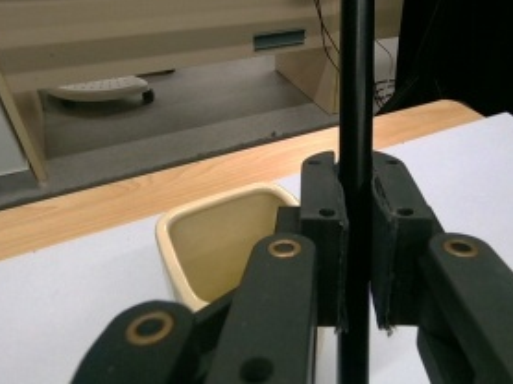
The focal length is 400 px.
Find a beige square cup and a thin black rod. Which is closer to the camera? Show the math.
Beige square cup: pixel (211, 229), depth ≈ 24.6 cm
Thin black rod: pixel (355, 355), depth ≈ 9.0 cm
Comparison: 9.0 < 24.6
Closer: thin black rod
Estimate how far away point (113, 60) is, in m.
1.274
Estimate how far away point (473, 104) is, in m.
1.424
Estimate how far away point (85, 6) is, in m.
1.156
